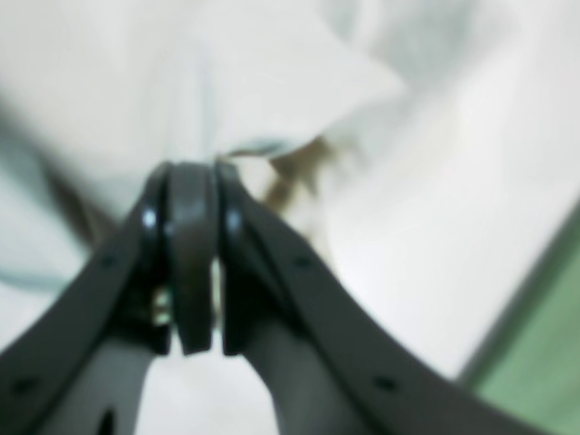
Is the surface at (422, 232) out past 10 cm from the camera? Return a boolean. true
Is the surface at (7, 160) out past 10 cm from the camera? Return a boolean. true
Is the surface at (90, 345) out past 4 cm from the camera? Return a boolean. true
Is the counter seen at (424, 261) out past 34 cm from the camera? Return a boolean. false
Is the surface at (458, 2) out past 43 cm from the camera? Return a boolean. false
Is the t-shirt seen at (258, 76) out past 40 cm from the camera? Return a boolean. false
